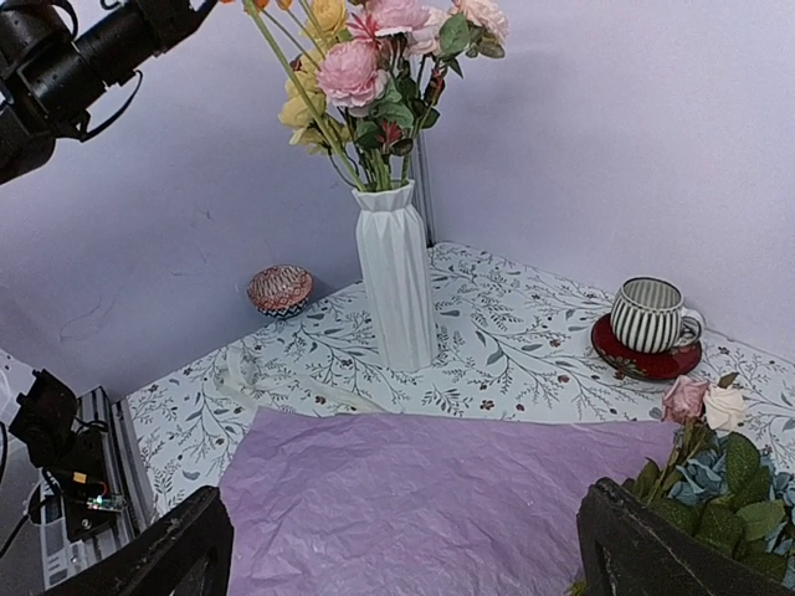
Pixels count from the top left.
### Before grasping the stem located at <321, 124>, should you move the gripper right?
no

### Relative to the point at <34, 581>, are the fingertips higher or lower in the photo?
higher

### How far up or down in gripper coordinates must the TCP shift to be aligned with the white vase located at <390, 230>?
down by 0.042 m

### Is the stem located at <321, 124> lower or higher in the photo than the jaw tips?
higher

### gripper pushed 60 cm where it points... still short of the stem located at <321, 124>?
no

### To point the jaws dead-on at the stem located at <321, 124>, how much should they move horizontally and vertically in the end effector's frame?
left by 0.087 m, up by 0.073 m

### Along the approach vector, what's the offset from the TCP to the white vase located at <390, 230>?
0.382 m

